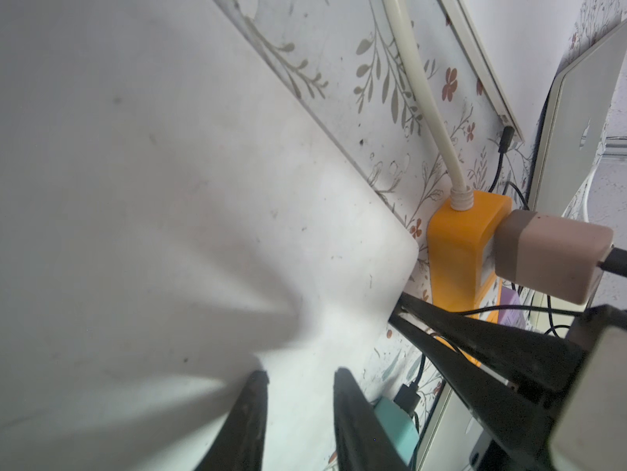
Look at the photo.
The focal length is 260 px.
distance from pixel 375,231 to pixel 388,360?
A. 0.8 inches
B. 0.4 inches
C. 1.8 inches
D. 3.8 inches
D.
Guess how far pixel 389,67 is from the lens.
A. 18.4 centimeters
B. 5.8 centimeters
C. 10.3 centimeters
C.
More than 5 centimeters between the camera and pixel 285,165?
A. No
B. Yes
B.
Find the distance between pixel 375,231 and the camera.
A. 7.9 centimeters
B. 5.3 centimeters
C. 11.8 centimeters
C.
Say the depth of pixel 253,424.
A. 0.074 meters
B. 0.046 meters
A.
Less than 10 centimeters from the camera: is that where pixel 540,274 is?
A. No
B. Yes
A.
